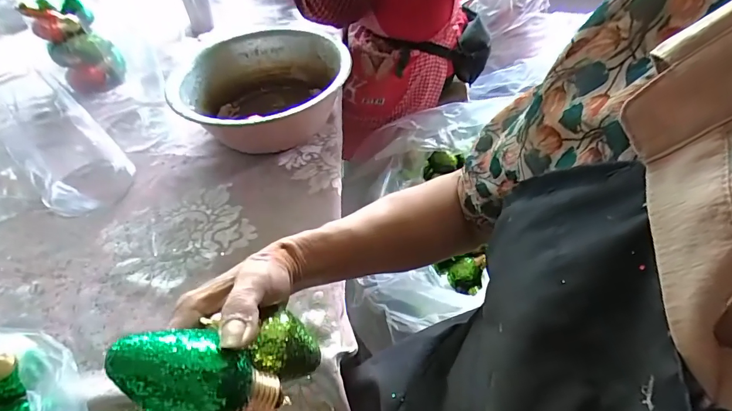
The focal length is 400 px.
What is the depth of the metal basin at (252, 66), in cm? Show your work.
Edge pixels: (166, 80), (347, 79)
True size ≈ 30.2 cm
Apparent size = √((347 − 166)² + (80 − 79)²) = 181 px
Depth = focal length × true size ÷ apparent size = 400 × 30.2 ÷ 181 = 66.7 cm
